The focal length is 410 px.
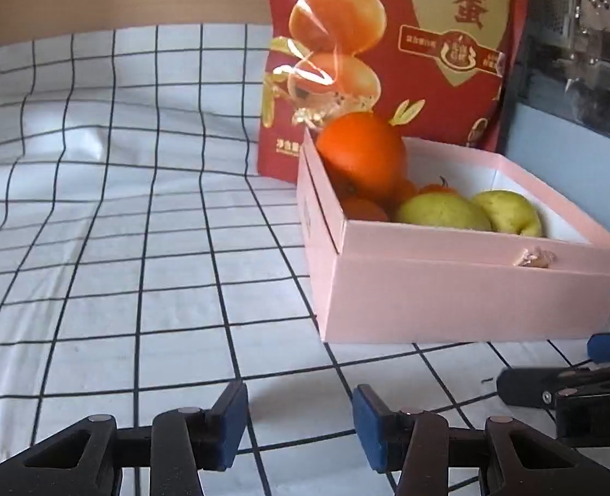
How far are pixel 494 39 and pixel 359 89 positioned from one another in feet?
0.506

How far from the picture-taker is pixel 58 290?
8.72 inches

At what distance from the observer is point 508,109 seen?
42.6 cm

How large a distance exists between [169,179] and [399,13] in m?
0.268

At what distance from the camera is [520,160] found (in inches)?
16.47

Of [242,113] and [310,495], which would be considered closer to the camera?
[310,495]

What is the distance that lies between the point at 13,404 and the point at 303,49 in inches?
14.14

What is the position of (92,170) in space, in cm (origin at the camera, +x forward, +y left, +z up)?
(33.5, 19.3, 7.6)

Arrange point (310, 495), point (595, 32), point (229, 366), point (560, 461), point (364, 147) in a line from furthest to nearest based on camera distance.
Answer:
1. point (595, 32)
2. point (364, 147)
3. point (229, 366)
4. point (310, 495)
5. point (560, 461)

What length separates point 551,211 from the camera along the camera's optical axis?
0.291 metres

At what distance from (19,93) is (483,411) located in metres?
0.494

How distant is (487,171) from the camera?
0.372 metres

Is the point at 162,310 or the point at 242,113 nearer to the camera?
the point at 162,310

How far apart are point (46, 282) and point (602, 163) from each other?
0.467 meters

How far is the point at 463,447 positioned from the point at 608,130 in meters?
0.439

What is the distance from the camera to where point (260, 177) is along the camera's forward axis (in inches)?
16.66

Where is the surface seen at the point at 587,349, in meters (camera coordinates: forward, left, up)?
(0.212, -0.183, -0.060)

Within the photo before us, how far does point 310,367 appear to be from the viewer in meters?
0.191

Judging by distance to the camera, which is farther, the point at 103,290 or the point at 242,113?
the point at 242,113

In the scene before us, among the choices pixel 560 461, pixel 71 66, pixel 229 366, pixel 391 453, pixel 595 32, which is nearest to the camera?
pixel 560 461

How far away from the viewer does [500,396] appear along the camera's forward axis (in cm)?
17.6

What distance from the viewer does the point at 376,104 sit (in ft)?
1.179

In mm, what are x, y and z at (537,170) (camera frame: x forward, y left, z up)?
(393, -255, 92)
